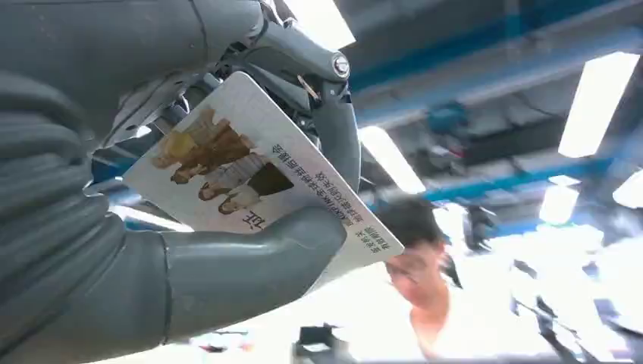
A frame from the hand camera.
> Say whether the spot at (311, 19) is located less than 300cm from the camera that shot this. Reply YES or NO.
YES
